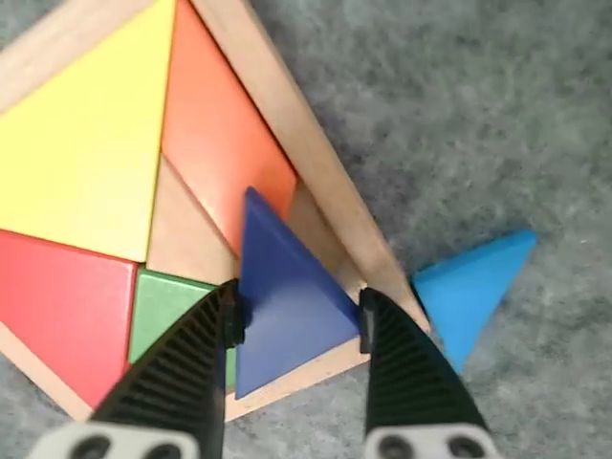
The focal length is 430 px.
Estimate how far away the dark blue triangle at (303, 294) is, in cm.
11.5
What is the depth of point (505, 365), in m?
0.146
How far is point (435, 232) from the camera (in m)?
0.128
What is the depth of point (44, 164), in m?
0.120
